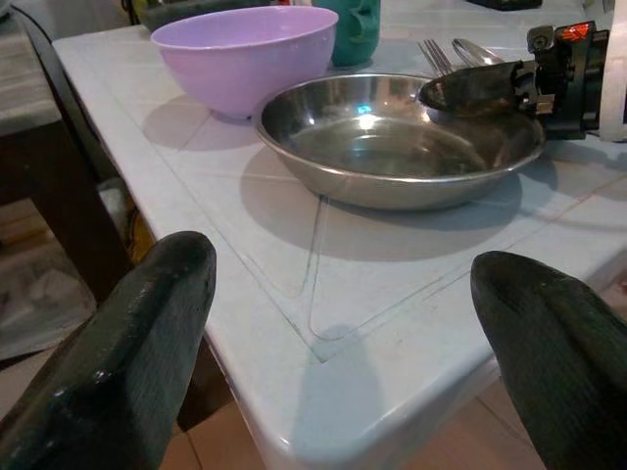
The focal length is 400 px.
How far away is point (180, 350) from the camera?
0.251ft

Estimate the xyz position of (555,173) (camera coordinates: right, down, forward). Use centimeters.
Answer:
(15.2, -3.9, 24.9)

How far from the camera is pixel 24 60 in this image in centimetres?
51.2

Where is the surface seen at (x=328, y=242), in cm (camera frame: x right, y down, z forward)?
(0.7, 0.4, 21.2)

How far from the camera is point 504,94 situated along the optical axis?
241 mm

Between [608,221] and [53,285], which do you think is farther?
[53,285]

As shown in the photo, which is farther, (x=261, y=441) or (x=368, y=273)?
(x=368, y=273)

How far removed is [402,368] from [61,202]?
0.451 m

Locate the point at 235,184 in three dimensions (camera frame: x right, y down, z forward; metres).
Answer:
(-0.053, -0.033, 0.260)

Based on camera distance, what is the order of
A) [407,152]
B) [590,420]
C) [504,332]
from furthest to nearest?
[407,152], [504,332], [590,420]

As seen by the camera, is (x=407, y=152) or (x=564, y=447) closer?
(x=564, y=447)

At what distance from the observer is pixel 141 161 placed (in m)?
0.291

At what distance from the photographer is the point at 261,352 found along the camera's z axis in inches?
6.30

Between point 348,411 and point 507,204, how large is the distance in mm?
156

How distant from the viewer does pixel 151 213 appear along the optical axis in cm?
24.1

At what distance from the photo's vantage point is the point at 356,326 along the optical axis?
16.9 cm

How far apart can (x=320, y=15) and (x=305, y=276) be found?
9.86 inches

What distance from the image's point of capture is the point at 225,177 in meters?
0.267

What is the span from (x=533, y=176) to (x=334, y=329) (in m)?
0.169

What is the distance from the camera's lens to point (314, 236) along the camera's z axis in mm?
216

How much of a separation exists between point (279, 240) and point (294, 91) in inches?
4.95

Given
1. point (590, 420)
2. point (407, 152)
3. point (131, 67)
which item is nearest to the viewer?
point (590, 420)

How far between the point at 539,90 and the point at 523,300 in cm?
20.1
